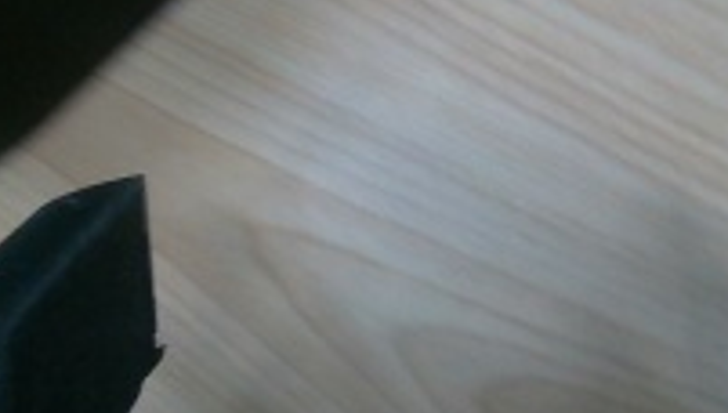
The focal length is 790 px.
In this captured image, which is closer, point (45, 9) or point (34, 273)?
point (34, 273)

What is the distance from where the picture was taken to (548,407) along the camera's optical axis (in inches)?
4.46

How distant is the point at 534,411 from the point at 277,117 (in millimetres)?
66

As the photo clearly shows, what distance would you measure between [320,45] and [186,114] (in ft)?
0.092

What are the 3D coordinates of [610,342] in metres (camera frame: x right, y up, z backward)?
(0.037, -0.020, -0.117)

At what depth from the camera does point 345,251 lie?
12.7 cm

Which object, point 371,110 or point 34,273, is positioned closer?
point 34,273

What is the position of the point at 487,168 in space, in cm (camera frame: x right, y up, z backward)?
(2.1, 0.6, -13.3)

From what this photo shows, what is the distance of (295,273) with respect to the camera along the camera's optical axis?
126mm

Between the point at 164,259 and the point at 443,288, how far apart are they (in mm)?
46

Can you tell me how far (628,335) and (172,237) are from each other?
0.242 ft

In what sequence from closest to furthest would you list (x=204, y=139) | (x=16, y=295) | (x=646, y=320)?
1. (x=16, y=295)
2. (x=646, y=320)
3. (x=204, y=139)

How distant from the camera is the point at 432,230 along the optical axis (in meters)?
0.128

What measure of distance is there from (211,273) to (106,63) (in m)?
0.049

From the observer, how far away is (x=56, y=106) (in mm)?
143

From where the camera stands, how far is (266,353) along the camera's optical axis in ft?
0.395

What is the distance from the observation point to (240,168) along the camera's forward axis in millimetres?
136

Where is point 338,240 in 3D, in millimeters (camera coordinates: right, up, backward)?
(-4, -6, -128)

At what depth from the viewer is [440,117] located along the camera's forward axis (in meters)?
0.138

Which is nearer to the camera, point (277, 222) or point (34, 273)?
point (34, 273)

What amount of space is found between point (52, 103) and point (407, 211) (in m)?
0.067

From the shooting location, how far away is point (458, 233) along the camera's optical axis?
0.417 feet

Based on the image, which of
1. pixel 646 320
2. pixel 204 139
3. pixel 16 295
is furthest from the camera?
pixel 204 139
